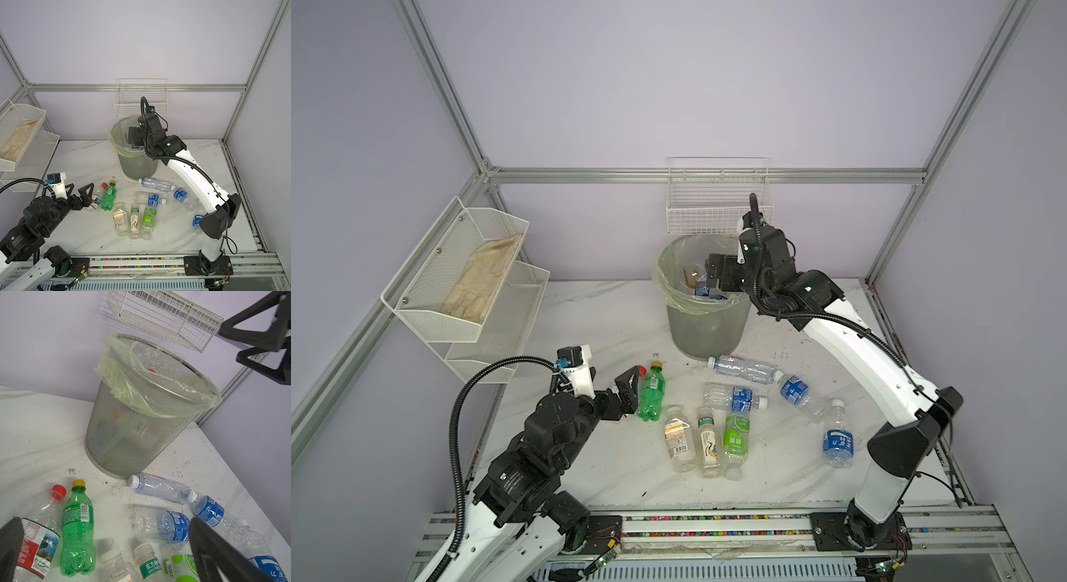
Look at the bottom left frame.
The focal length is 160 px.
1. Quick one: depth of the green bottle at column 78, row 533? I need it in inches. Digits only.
10.8
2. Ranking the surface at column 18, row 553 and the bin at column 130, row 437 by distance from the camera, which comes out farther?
bin at column 130, row 437
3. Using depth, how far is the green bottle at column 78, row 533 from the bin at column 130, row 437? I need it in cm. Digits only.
20.1
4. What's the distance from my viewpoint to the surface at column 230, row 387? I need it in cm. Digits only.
90.5
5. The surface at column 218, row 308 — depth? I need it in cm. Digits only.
61.2
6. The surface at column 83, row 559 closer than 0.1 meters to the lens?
nope
